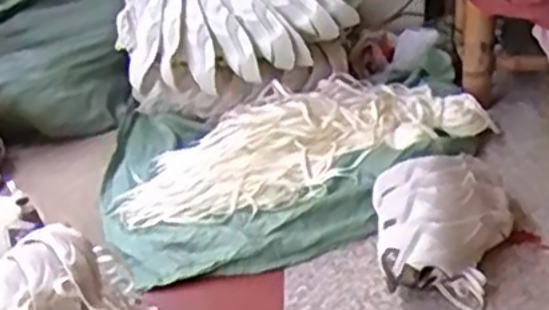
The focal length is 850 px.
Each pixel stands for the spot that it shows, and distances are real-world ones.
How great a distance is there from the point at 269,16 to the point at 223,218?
1.172 ft

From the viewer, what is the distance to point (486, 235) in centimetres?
122.7

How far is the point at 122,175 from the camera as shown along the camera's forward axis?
160.7 cm

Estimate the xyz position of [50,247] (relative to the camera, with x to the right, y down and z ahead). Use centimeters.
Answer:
(-28.1, 11.6, 106.6)

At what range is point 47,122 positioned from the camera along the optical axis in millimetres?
1824

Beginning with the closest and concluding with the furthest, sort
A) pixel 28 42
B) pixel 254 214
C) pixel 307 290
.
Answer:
pixel 307 290, pixel 254 214, pixel 28 42

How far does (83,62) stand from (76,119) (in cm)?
12.4

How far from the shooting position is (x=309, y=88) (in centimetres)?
153.7

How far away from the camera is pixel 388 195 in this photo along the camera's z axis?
4.167ft

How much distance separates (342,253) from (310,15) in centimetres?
43.5

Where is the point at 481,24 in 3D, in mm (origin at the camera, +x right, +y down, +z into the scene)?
(381, -240, 1545)

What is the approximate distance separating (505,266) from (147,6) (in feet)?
2.47

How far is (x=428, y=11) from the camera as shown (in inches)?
70.59

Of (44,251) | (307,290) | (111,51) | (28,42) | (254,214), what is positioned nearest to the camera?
(44,251)

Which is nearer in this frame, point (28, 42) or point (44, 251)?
point (44, 251)

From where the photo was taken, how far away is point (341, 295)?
125.6 centimetres

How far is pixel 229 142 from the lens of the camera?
1505 millimetres

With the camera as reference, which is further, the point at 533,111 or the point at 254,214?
the point at 533,111

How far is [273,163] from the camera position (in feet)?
4.81

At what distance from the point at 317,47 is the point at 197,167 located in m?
0.31

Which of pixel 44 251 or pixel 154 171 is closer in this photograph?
pixel 44 251

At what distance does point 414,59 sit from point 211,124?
42.0cm

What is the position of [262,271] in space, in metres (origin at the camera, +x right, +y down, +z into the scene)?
(-0.019, 0.182, 1.321)
